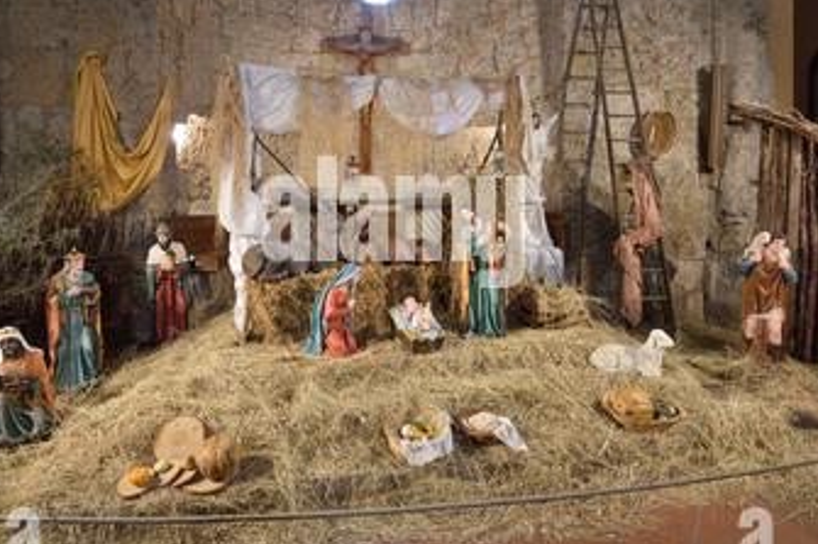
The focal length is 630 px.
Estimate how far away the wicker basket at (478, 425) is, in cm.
470.3
